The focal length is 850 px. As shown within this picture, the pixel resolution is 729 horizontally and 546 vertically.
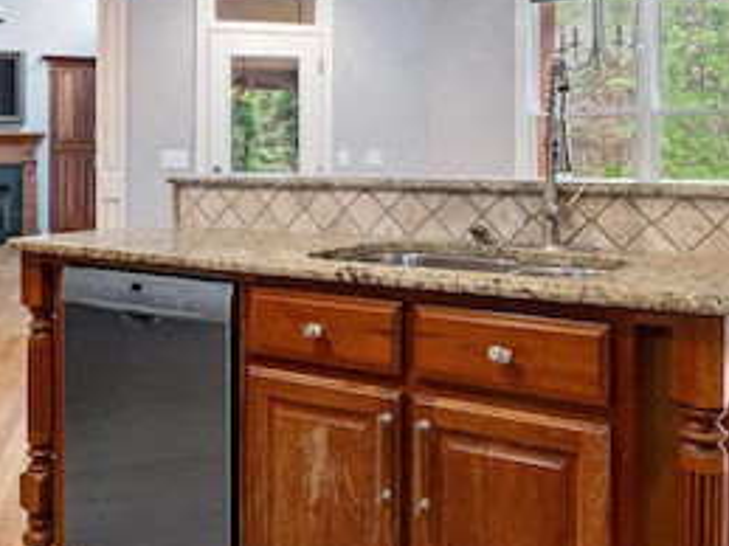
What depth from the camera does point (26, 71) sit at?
10.2 m

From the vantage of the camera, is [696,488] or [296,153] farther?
[296,153]

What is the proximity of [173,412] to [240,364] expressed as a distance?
0.24 meters

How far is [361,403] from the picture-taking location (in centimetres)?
181

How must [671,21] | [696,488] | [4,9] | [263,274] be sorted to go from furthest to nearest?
[4,9]
[671,21]
[263,274]
[696,488]

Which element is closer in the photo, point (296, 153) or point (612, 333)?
point (612, 333)

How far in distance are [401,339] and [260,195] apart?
1.01m

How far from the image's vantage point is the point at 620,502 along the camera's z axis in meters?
1.57

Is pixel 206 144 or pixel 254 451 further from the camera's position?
pixel 206 144

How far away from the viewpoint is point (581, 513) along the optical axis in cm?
159

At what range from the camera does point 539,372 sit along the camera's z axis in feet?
5.25

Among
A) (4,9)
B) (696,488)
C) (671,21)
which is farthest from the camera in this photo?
(4,9)

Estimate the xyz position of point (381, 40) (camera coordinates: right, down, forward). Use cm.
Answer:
(12, -165, 587)

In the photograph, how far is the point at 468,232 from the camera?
7.28ft

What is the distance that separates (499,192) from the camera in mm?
2181

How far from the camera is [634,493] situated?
1568mm

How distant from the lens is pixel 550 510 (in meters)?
1.63

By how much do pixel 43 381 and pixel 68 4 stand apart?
9049mm

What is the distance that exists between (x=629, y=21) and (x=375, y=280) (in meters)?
4.15

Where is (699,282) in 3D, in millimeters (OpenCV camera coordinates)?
(605, 12, 1549)

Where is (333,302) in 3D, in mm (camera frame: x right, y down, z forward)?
(-64, 54, 1821)

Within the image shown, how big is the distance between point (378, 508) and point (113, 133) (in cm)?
421

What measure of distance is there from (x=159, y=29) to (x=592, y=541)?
15.5 feet
